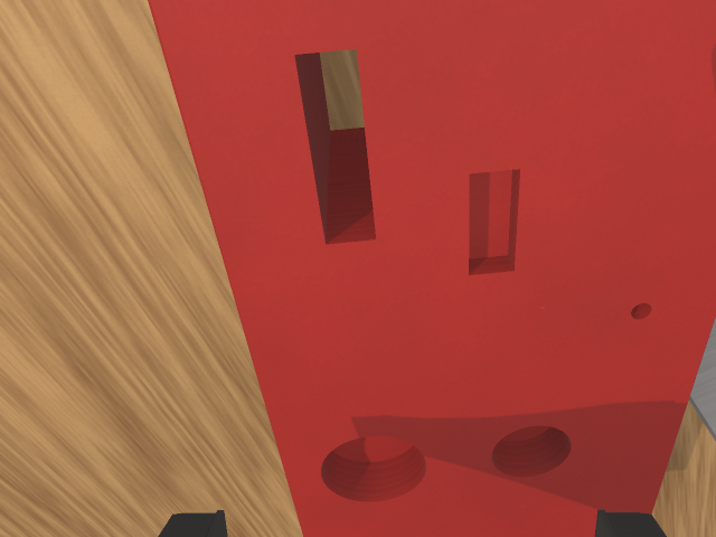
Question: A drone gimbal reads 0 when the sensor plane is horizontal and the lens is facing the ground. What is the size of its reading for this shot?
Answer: 35 degrees

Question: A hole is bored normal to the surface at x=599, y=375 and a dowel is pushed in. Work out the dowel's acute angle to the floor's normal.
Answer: 0 degrees

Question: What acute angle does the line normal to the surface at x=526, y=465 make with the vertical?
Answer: 90 degrees

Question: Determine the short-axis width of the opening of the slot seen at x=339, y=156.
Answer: 1 centimeter

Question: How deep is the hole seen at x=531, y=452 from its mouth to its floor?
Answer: 1 centimeter

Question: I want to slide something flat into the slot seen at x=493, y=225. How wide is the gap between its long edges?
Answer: 1 centimeter

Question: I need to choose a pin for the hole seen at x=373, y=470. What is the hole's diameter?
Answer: 3 centimeters

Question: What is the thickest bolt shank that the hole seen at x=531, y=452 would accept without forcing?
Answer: 2 centimeters

